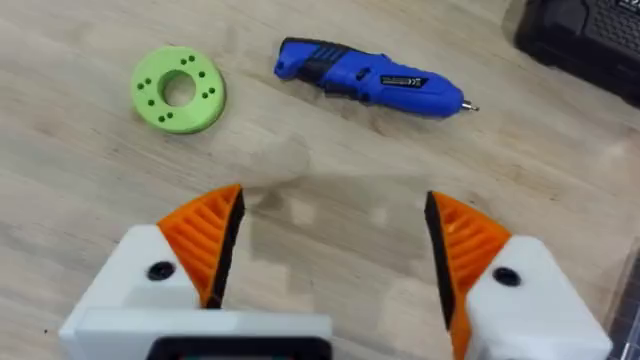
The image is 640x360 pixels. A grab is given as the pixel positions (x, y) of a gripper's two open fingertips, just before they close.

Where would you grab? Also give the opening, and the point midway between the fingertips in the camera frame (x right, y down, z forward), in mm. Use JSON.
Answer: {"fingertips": [[360, 112], [376, 48]], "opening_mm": 74, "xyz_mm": [49, -103, 400]}

